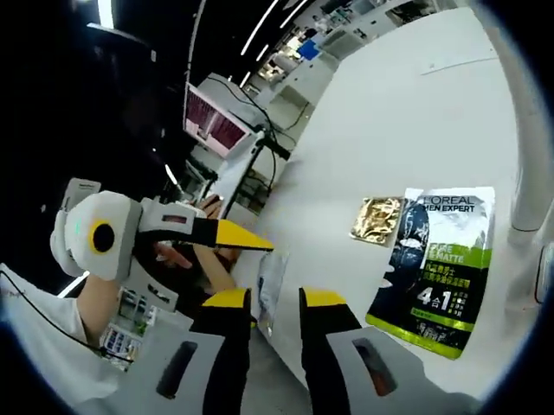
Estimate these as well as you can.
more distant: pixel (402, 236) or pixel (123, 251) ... pixel (402, 236)
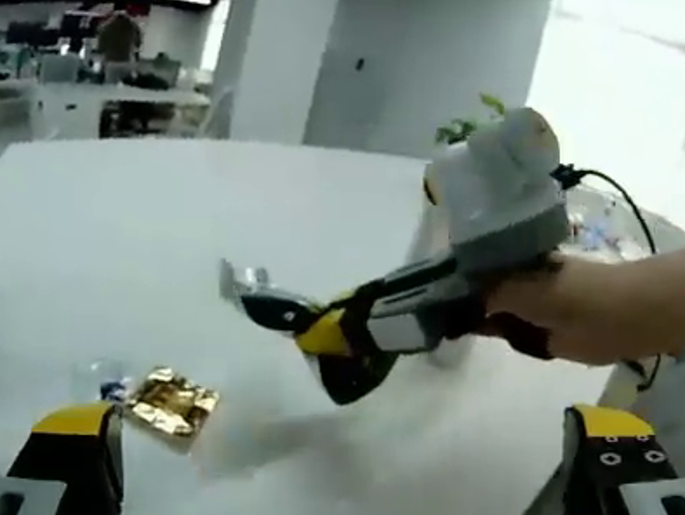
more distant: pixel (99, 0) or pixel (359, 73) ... pixel (99, 0)
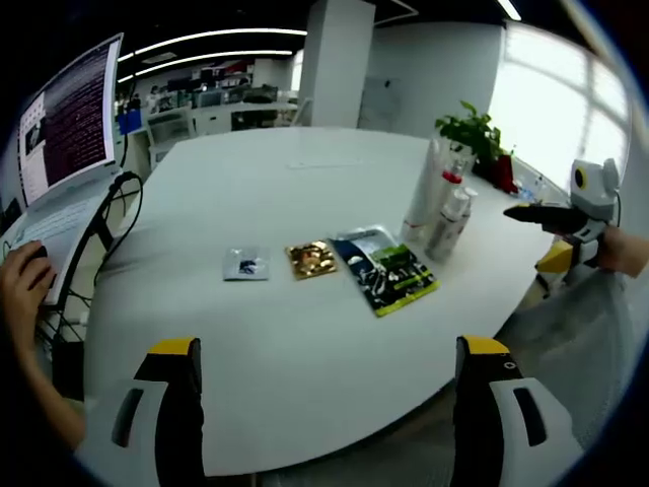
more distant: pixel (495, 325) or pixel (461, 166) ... pixel (461, 166)
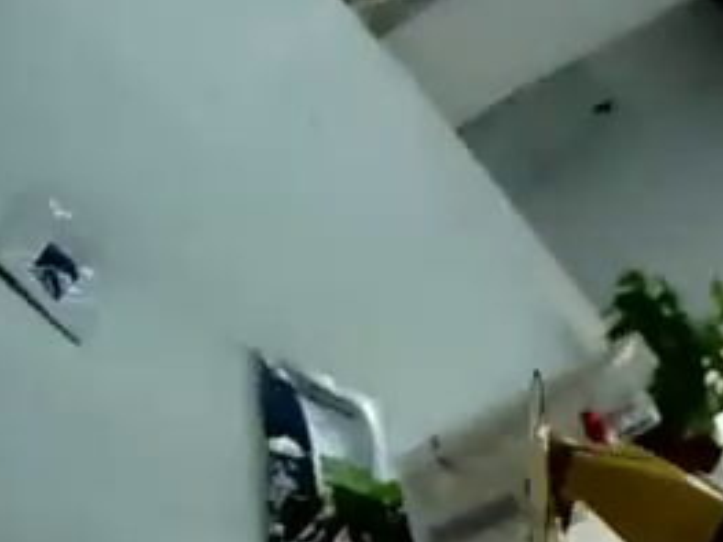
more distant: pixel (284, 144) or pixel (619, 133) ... pixel (619, 133)
